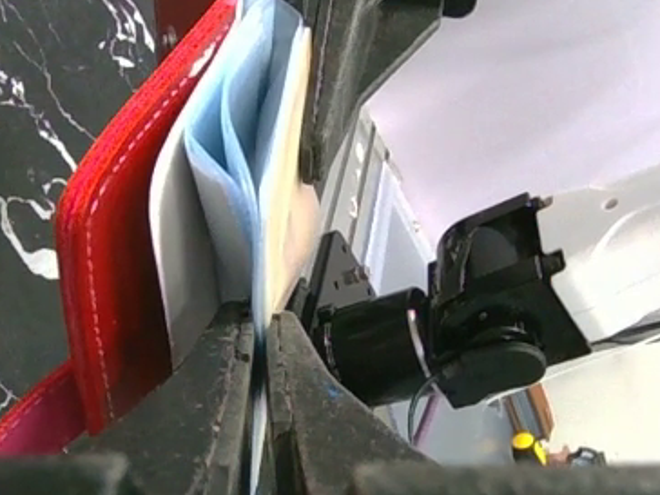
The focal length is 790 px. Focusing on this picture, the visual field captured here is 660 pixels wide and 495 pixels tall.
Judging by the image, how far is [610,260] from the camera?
0.376m

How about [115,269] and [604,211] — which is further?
[604,211]

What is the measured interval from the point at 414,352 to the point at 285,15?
0.305 meters

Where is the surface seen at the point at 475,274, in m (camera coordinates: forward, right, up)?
(0.409, 0.074, -0.014)

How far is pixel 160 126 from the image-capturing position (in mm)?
119

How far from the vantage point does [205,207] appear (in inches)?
4.76

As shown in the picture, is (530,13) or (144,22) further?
(530,13)

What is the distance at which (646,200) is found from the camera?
0.378 m

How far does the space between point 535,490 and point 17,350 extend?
0.817 ft

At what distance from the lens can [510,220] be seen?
0.421 meters

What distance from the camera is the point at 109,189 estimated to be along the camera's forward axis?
11.0 cm

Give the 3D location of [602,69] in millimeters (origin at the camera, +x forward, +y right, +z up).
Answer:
(641, 217, 143)

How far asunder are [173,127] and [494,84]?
0.579 m

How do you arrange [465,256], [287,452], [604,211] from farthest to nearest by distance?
[465,256] → [604,211] → [287,452]

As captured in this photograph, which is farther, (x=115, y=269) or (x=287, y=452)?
(x=115, y=269)

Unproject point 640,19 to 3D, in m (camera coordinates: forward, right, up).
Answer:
(0.611, 0.236, 0.175)

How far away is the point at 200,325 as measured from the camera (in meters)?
0.127

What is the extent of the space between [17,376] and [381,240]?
0.422 meters

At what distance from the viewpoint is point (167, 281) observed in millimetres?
118

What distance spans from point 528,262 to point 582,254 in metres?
0.026

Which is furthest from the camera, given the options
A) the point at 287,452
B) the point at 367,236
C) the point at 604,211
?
the point at 367,236

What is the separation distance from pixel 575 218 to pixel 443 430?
0.287 meters

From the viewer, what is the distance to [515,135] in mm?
690
